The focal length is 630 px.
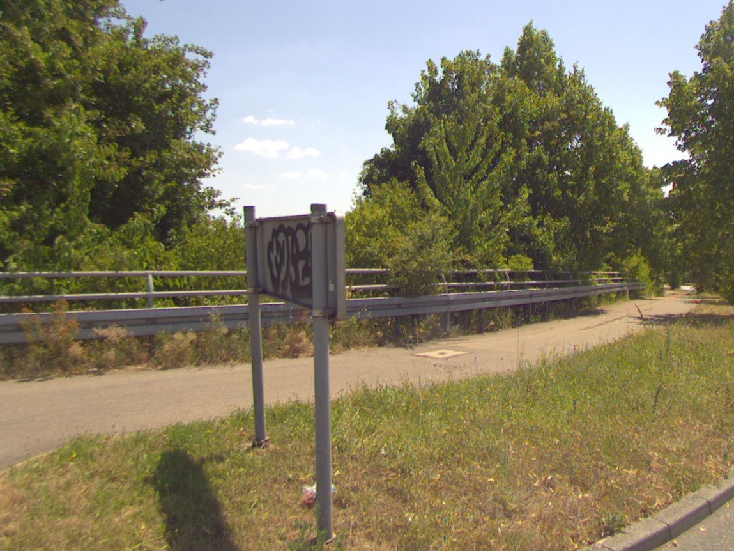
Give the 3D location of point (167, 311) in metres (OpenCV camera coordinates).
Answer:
(-2.40, 0.41, 8.03)

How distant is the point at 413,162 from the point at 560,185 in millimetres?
4380

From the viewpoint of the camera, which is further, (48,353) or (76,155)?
(76,155)

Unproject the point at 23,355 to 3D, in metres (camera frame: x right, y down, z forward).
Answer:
(-3.73, 0.82, 7.40)

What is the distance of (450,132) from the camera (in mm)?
13409

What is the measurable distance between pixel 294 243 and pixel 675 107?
1117cm

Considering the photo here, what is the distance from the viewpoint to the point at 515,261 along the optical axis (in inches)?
551

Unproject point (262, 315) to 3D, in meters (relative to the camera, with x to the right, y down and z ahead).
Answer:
(-1.37, 0.51, 8.72)

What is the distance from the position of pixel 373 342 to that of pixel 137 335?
333 centimetres

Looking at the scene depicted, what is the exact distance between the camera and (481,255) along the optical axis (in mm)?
12798

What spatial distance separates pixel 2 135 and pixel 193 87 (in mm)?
2990

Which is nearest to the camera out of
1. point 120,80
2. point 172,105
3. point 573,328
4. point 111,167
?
point 111,167

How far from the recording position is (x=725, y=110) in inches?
601

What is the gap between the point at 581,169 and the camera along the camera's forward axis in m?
19.8

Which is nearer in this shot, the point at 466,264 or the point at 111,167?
the point at 111,167

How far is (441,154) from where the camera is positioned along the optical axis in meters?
13.9

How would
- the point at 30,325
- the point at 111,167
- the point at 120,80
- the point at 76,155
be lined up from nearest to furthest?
the point at 30,325
the point at 76,155
the point at 111,167
the point at 120,80

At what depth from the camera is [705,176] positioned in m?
16.3

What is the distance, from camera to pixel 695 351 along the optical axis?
7769 millimetres

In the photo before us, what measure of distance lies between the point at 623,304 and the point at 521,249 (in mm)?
7787

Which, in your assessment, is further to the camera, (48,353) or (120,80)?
(120,80)

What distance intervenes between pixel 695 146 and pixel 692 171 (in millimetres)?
714

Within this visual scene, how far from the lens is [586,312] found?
1699 cm
